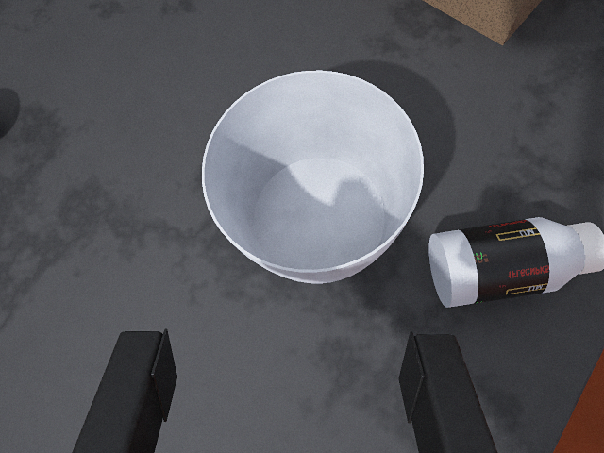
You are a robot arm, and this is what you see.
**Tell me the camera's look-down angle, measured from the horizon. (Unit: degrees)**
Approx. 71 degrees

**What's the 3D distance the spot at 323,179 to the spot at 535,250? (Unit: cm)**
Approx. 14.4 centimeters

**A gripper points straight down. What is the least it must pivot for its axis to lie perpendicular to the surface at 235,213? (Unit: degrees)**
Approx. 81 degrees

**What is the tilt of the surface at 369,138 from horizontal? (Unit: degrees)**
Approx. 81 degrees

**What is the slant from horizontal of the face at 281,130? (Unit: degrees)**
Approx. 81 degrees

